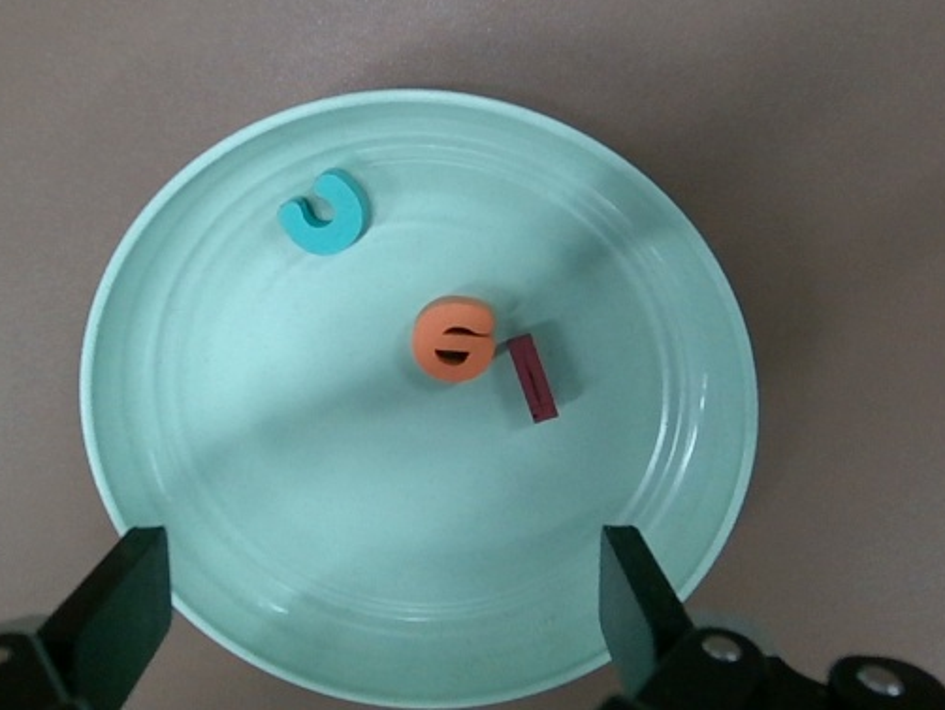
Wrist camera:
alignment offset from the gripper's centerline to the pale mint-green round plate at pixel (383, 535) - 0.006 m left; 0.034 m down
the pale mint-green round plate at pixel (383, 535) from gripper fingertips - 0.082 m
